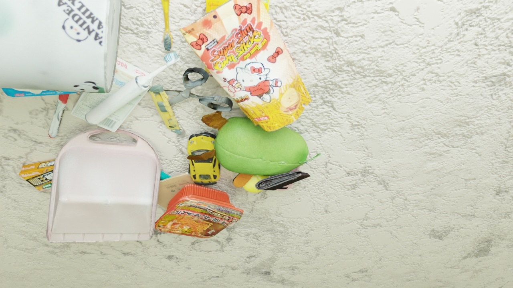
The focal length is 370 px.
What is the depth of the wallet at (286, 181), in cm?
76.5
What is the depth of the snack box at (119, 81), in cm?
64.3
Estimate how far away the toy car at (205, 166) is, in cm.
78.5
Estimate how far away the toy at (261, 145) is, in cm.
71.5
